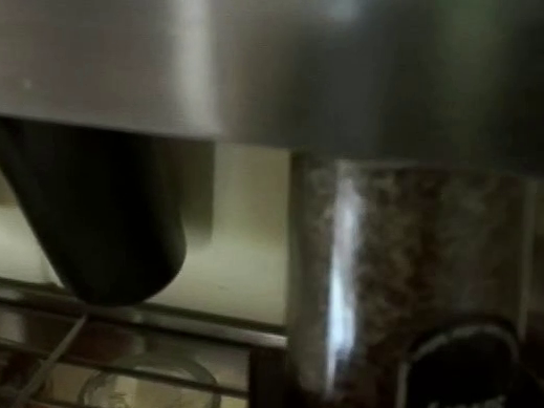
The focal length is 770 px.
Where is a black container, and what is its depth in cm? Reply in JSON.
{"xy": [95, 195], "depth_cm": 18.0}
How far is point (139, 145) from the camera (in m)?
0.18
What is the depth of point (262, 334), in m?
0.24
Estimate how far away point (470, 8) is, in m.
0.09
